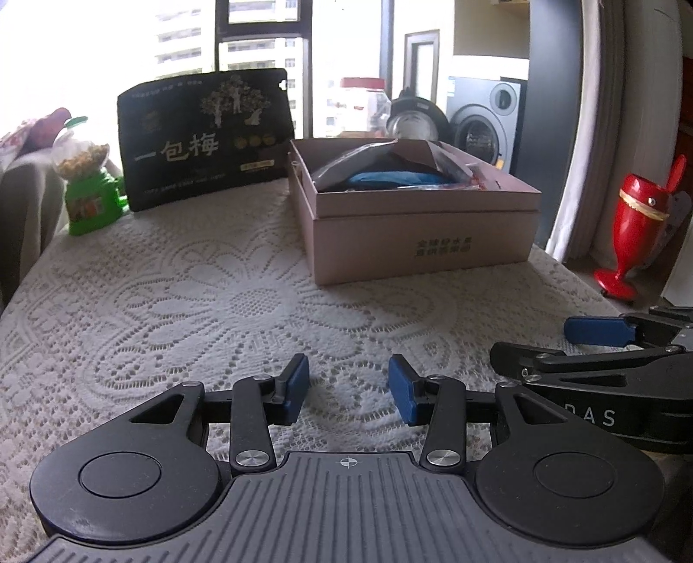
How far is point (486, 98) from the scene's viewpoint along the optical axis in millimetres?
1461

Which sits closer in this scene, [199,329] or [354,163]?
[199,329]

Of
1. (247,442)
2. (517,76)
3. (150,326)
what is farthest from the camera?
(517,76)

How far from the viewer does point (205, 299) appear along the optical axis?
0.21 meters

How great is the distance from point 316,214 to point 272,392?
126 millimetres

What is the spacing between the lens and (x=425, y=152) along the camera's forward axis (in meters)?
0.38

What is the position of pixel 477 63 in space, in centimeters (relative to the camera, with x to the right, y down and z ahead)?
(76.7, -132.0, 147.1)

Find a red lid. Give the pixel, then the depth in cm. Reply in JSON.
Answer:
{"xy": [362, 83], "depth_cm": 37.4}

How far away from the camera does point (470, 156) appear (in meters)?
0.33

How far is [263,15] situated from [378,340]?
2573 millimetres

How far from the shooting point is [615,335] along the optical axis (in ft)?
0.48

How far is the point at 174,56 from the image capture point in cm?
166.9

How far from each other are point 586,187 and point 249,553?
1.57 metres

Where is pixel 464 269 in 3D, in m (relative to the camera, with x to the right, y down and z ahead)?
(0.095, -0.014, 0.253)

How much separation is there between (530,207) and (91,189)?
477mm

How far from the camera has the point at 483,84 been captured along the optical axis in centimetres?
144.5

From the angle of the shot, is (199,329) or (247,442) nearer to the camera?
(247,442)

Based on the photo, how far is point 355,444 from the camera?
0.13 meters

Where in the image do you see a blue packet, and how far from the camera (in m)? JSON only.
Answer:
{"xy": [380, 179], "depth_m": 0.256}
